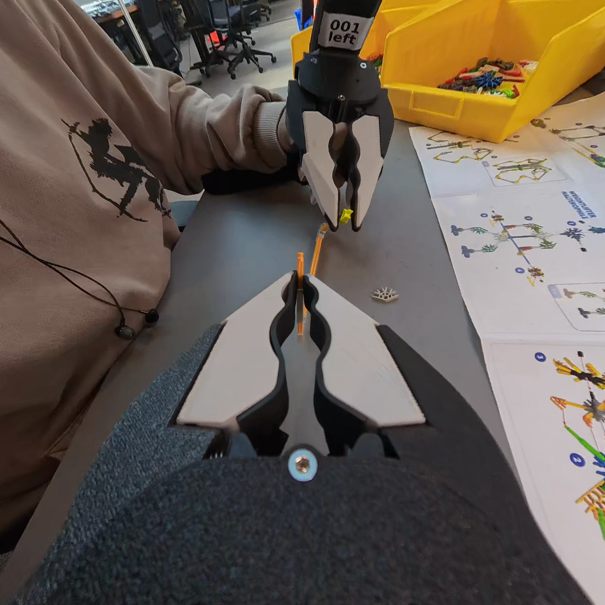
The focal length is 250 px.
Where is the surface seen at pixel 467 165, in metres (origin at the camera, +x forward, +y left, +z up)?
(0.321, -0.208, 0.173)

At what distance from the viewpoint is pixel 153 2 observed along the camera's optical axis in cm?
241.5

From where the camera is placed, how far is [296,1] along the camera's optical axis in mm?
4623

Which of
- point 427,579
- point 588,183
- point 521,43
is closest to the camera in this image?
point 427,579

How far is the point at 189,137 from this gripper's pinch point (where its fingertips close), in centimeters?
33.0

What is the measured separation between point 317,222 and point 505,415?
253mm

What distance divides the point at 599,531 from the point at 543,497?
23 millimetres

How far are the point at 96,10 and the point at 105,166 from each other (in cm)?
315.6

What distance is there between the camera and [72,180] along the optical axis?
22.9 cm

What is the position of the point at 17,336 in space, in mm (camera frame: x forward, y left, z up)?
(178, 200, -24)

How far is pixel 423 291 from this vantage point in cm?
23.0

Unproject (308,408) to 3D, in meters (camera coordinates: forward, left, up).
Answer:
(0.189, -0.005, -0.079)

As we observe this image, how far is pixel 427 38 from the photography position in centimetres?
39.6

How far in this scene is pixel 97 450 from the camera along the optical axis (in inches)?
7.81

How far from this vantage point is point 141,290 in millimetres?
256

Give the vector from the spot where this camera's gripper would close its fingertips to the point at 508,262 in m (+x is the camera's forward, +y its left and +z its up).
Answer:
(0.078, -0.187, 0.021)

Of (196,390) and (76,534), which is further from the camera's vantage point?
(196,390)

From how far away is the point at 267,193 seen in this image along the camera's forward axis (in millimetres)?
373

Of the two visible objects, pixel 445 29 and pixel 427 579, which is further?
pixel 445 29

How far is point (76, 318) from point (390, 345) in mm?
249

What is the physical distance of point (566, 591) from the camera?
4.0 cm

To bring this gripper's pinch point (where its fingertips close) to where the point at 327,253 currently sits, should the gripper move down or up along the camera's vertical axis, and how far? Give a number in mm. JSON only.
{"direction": "up", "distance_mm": 40}

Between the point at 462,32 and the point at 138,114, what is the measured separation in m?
0.54

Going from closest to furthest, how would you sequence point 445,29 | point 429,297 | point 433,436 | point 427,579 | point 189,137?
point 427,579, point 433,436, point 429,297, point 189,137, point 445,29

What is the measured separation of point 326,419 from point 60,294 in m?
0.24

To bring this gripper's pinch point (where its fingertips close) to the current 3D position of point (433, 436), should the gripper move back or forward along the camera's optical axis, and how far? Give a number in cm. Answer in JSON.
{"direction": "back", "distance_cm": 9.1}
